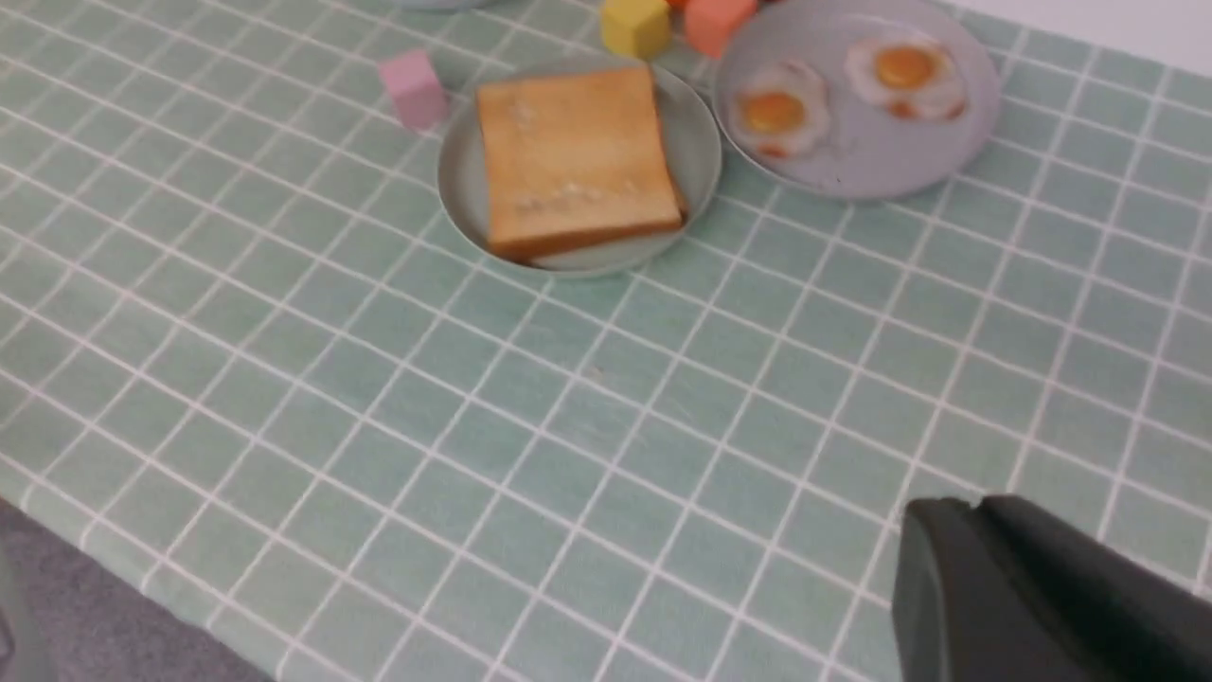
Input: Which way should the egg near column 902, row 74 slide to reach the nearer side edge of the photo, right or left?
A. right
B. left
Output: A. right
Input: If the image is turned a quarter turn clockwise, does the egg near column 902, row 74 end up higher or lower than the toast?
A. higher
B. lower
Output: B. lower
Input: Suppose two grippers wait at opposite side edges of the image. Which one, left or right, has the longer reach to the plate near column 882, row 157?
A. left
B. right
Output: A. left
